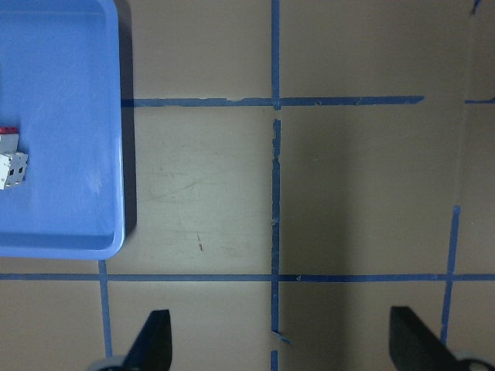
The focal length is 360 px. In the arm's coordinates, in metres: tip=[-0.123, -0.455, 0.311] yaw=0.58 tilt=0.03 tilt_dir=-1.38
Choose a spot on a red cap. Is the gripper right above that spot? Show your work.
Red cap: pixel (4, 131)
Spot straight below the gripper: (263, 196)
Gap right in the image ≈ -0.316 m
Gap up in the image ≈ 0.094 m
Image right, in the arm's axes = (cos(yaw), sin(yaw)) = (cos(0.58), sin(0.58)) = (0.836, 0.548)
Image up, in the arm's axes = (-sin(yaw), cos(yaw)) = (-0.548, 0.836)
Move = gap right · image right + gap up · image up = -0.316 · (0.836, 0.548) + 0.094 · (-0.548, 0.836) = (-0.316, -0.095) m
Goal = tip + move = (-0.123, -0.455) + (-0.316, -0.095) = (-0.439, -0.550) m
Distance to move = √((-0.316)² + (-0.095)²) = 0.330 m
Lined up (within 0.02 m)? 0.330 ≥ 0.02, so no
